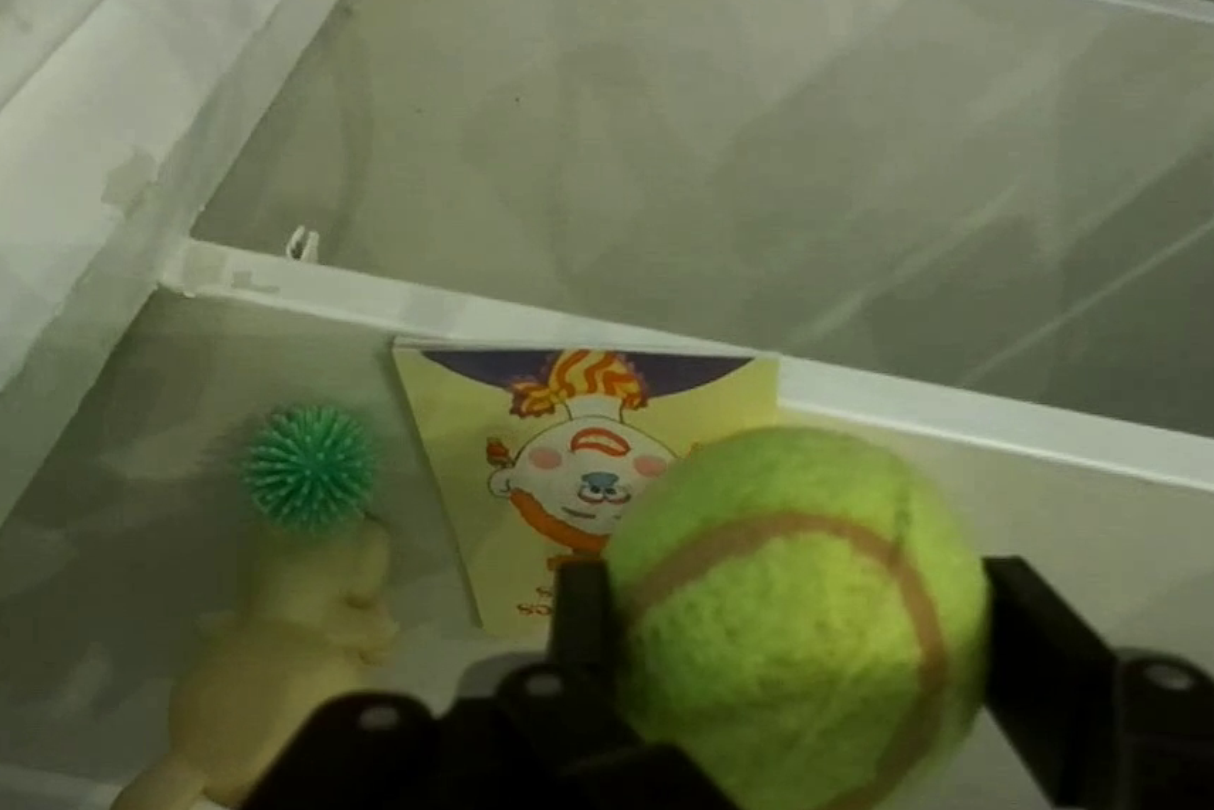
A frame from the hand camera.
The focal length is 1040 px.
Q: Measuring how far the yellow-green tennis ball @ <792, 563> is from the green spiky ball @ <312, 464>, with the tape's end hooked on the yellow-green tennis ball @ <792, 563>, which way does the tape run across the photo: left or right?
A: left B: right
A: A
Q: Working right-to-left across the frame, which of the green spiky ball @ <312, 464> and the yellow-green tennis ball @ <792, 563> gets handled last, the yellow-green tennis ball @ <792, 563> or the green spiky ball @ <312, 464>?
A: the green spiky ball B: the yellow-green tennis ball
A: A
Q: Moving at the same steady speed straight from the camera, which could the gripper reach first, the green spiky ball @ <312, 464> or the yellow-green tennis ball @ <792, 563>?
A: the yellow-green tennis ball B: the green spiky ball
A: A
